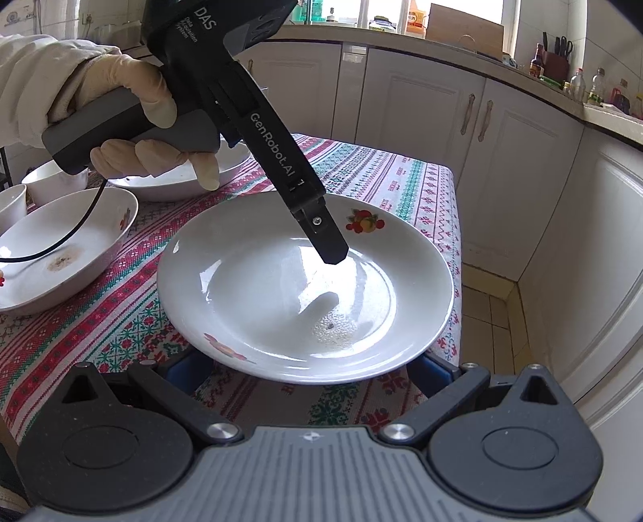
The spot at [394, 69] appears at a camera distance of 29.5 inches.
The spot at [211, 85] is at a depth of 4.8 inches.
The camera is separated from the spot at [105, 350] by 5.8 inches.
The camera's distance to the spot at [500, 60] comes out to 33.0 inches.
